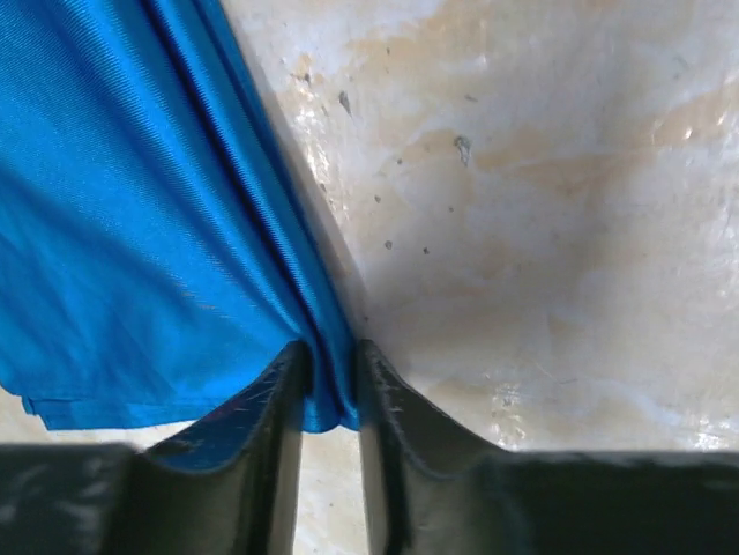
Q1. The distance from the gripper fingertips to the napkin seen at (86, 208) is what?
A: 162 millimetres
B: 268 millimetres
C: 443 millimetres
D: 98 millimetres
A1. D

